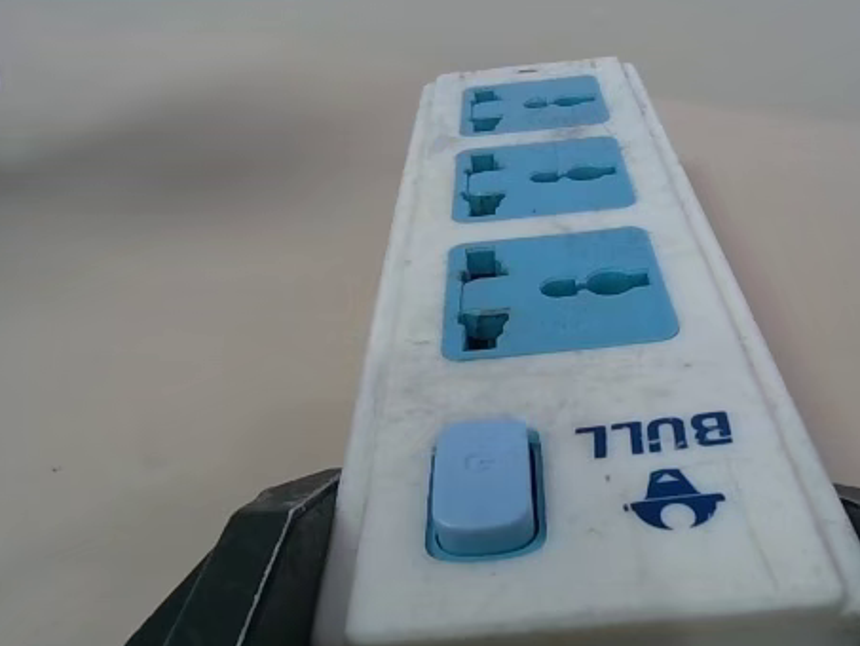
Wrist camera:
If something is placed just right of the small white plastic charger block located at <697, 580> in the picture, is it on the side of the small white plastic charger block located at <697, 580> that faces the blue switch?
No

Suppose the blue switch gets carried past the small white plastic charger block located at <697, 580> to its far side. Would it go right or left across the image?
Right

